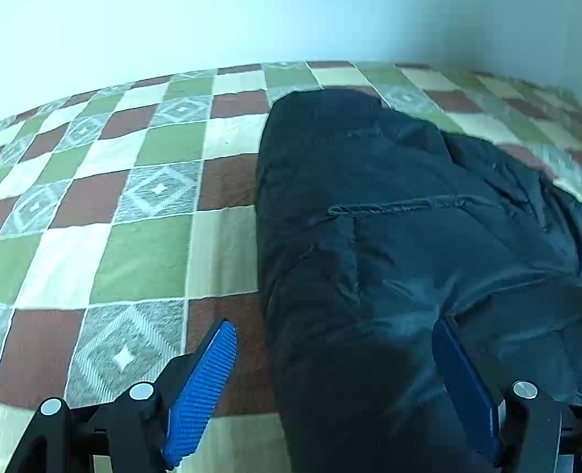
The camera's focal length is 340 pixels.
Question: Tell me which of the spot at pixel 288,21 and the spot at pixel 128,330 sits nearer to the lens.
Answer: spot at pixel 128,330

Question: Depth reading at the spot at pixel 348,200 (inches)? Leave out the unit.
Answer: 7.7

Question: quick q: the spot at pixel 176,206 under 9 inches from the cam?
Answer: no

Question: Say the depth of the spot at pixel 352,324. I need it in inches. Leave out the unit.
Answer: 5.6

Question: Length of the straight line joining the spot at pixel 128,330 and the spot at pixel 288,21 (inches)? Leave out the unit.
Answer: 27.0

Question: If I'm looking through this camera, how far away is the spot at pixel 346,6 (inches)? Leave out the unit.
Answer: 24.4

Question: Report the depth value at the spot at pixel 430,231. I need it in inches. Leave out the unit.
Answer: 6.9

